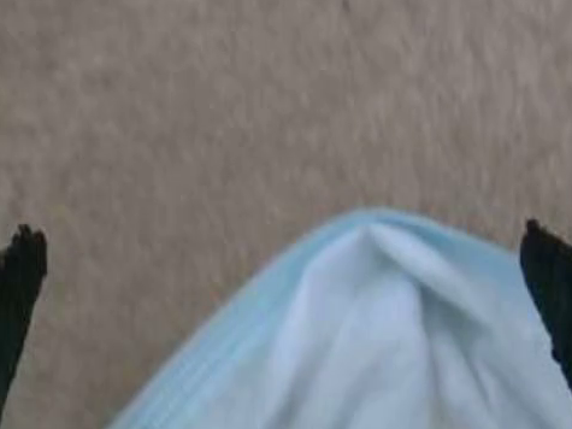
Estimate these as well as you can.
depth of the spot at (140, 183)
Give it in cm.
About 18.8cm.
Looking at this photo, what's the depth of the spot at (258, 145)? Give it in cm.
About 18.7cm.
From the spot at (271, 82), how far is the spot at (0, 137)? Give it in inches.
About 3.7in.
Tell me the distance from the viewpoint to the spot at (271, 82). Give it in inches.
About 7.6in.
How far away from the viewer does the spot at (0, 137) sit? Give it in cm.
About 19.7cm.
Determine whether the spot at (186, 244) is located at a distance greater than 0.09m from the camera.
Yes.
